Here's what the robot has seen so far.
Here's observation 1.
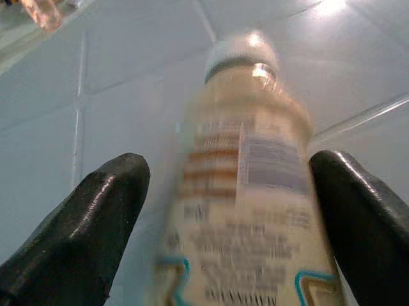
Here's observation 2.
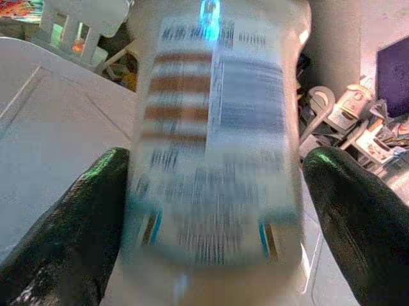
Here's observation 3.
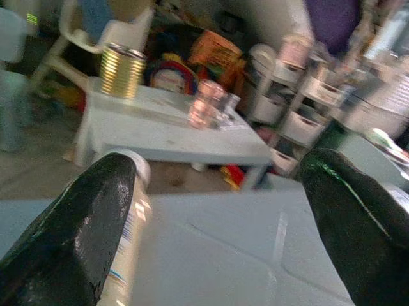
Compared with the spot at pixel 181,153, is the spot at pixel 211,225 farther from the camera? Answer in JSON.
{"estimate": false}
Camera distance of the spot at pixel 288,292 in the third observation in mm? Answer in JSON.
{"estimate_mm": 202}
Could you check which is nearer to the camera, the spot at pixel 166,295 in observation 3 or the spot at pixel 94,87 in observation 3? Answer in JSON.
{"estimate": "spot at pixel 166,295 in observation 3"}
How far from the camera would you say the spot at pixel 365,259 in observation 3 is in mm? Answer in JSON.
{"estimate_mm": 68}
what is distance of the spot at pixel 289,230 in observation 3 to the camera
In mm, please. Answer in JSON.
{"estimate_mm": 264}
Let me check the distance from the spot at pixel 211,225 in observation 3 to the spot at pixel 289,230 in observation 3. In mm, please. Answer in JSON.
{"estimate_mm": 89}
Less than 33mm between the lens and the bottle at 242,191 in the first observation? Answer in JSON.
{"estimate": false}
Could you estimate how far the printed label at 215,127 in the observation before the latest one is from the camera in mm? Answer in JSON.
{"estimate_mm": 73}
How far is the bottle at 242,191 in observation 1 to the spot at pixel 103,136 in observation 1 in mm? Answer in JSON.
{"estimate_mm": 124}
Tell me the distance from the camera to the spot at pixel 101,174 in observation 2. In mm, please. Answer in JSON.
{"estimate_mm": 73}
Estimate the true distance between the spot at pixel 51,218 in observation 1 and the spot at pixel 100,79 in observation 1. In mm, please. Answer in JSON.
{"estimate_mm": 165}
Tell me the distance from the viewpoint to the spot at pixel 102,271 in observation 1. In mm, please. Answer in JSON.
{"estimate_mm": 66}
